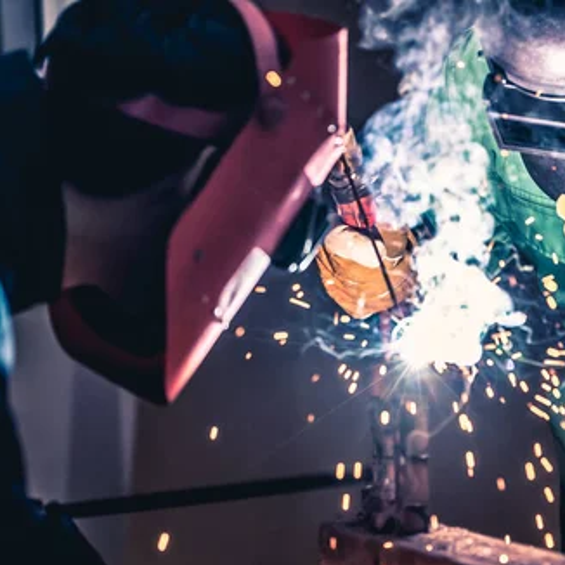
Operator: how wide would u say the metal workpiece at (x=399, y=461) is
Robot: 6 cm
